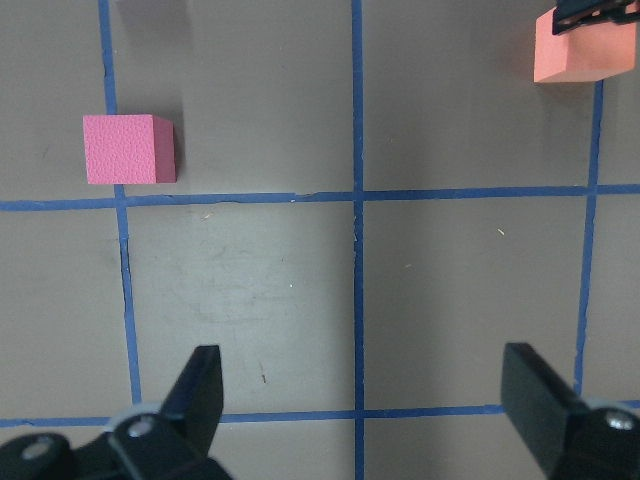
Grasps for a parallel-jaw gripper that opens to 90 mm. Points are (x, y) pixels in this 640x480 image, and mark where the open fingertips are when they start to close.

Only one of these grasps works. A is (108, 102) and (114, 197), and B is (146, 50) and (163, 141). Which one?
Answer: A

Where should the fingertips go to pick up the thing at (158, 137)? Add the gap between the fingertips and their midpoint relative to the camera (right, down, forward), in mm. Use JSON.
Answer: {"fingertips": [[133, 108], [133, 192]], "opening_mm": 77, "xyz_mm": [-181, -81, 434]}

